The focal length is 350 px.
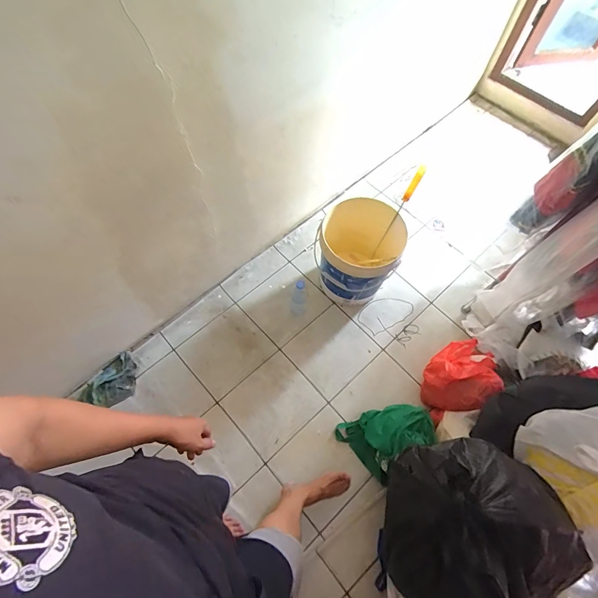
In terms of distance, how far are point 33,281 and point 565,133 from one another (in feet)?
8.787

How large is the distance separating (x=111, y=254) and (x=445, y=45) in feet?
5.683

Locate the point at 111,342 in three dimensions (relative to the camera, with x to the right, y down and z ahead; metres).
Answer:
(-0.785, 0.182, 1.456)

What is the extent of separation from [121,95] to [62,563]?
0.872 metres

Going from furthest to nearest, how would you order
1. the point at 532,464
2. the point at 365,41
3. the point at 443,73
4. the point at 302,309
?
1. the point at 443,73
2. the point at 302,309
3. the point at 365,41
4. the point at 532,464

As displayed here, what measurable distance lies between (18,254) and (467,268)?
1761 mm

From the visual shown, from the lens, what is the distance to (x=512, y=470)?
2.965ft

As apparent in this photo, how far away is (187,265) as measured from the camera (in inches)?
53.80

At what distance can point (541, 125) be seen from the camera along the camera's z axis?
2.004 meters

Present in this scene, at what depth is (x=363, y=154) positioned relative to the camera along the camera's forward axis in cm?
165.0

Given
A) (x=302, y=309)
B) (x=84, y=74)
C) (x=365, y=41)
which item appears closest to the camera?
(x=84, y=74)

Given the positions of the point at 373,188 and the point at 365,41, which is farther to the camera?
the point at 373,188

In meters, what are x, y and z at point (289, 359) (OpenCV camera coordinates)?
(-0.040, 0.250, 1.450)

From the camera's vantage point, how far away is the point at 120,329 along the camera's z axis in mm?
1447

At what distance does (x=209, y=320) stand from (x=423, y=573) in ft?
3.729

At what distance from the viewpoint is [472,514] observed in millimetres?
813

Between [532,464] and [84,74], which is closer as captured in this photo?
[84,74]

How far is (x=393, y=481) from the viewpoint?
108.6cm

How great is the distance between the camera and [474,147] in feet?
6.828

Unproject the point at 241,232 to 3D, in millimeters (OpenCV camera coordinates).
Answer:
(-241, -278, 1464)

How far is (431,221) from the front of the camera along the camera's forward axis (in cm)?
175.5

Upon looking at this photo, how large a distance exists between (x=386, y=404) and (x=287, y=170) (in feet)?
3.319

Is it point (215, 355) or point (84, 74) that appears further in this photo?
point (215, 355)
